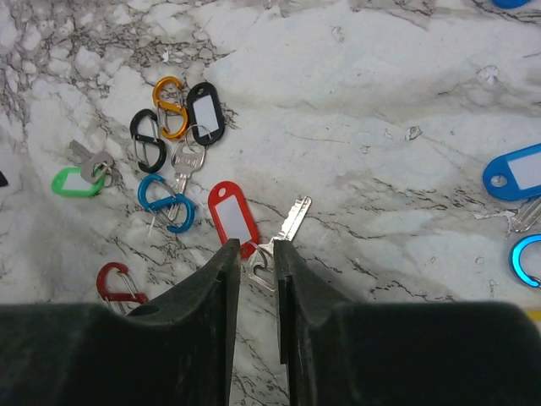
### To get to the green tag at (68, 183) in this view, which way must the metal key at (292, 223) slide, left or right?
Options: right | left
left

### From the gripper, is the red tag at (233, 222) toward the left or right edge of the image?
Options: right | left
left

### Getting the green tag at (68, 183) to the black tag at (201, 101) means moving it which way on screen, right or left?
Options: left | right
right

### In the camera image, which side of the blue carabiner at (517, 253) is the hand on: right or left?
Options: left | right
left

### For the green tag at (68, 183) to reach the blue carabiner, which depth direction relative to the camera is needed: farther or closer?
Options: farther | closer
closer

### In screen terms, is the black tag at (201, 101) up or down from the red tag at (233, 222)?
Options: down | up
up

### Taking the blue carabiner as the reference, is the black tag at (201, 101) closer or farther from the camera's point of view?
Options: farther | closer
farther

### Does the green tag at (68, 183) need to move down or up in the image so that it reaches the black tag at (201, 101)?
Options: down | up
up

